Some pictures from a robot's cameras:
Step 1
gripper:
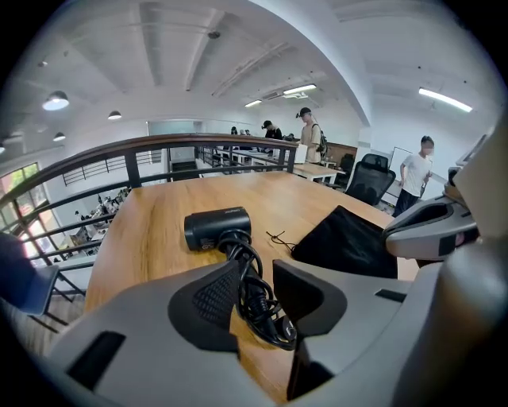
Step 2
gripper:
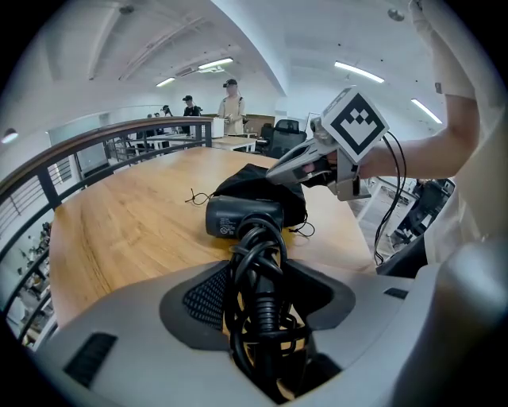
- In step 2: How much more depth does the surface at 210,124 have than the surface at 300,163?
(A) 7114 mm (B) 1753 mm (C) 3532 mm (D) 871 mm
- (D)
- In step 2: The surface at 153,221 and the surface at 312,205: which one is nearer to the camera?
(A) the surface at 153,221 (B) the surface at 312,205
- (A)
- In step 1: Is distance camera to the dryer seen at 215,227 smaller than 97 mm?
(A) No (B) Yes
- (A)
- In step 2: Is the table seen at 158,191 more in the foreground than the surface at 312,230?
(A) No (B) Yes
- (A)
